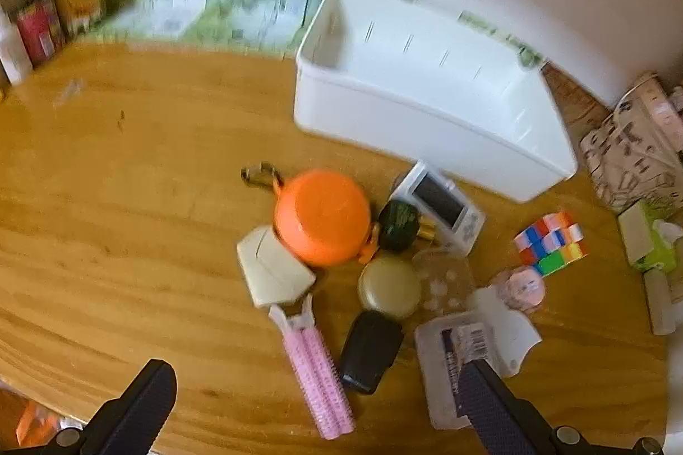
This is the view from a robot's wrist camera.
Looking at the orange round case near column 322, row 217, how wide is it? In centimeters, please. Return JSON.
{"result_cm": 7.5}
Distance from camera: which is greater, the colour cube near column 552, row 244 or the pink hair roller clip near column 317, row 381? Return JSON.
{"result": "colour cube"}
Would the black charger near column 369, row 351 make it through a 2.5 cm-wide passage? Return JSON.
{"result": false}
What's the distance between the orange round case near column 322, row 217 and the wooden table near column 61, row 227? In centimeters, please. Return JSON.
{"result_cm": 23.5}
